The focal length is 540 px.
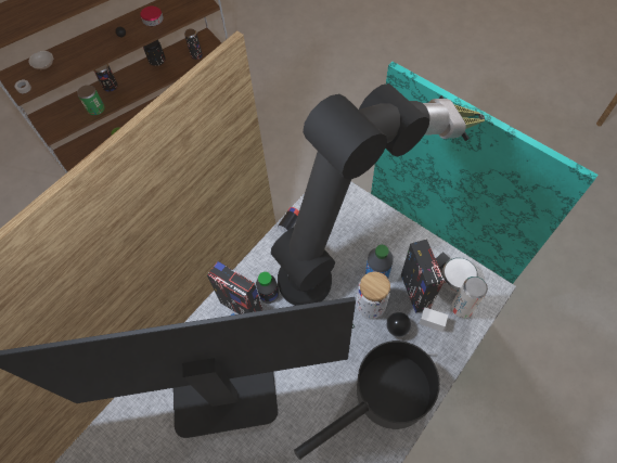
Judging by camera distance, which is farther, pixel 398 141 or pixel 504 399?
pixel 504 399

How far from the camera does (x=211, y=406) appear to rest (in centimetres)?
116.8

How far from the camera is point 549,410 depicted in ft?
6.483

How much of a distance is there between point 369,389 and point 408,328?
162 millimetres

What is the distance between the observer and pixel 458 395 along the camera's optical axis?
2.015 metres

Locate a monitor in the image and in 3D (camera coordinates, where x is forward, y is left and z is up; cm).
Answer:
(198,360), at (94.9, 18.9, -22.4)

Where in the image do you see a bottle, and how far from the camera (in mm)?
(267,287), 1223 mm

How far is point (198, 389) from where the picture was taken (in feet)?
3.373

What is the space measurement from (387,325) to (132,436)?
595mm

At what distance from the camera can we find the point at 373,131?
871 millimetres

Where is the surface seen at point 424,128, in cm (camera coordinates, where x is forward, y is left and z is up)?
(106.5, -23.0, 20.4)

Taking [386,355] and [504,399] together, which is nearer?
[386,355]

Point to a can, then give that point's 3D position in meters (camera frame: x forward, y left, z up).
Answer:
[458, 273], at (1.275, -0.358, -0.101)

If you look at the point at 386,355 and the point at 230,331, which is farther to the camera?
the point at 386,355

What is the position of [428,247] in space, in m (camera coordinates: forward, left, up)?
(1.157, -0.260, -0.035)

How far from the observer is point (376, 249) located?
3.947 feet

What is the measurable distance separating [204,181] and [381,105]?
2.201 feet

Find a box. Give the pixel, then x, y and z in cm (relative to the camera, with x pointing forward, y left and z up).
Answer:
[234,290], at (113.3, 15.2, -12.1)

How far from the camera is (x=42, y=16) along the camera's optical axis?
1956 millimetres

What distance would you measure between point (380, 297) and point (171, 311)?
88.8cm

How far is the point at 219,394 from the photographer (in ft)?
3.556
